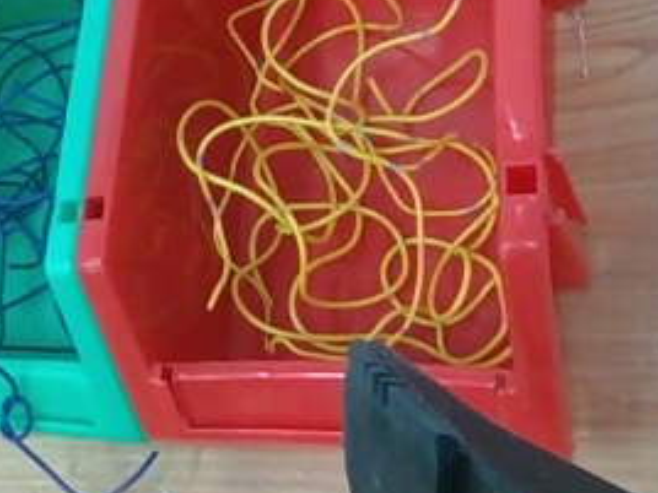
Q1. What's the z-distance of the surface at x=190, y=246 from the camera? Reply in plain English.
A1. From the viewpoint of this photo, the surface at x=190, y=246 is 315 mm away.

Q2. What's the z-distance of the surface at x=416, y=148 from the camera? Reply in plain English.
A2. From the viewpoint of this photo, the surface at x=416, y=148 is 335 mm away.

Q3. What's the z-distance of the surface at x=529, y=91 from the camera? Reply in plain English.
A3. From the viewpoint of this photo, the surface at x=529, y=91 is 250 mm away.

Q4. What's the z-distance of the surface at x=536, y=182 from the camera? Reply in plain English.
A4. From the viewpoint of this photo, the surface at x=536, y=182 is 244 mm away.

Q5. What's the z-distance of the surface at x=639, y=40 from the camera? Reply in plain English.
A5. From the viewpoint of this photo, the surface at x=639, y=40 is 328 mm away.

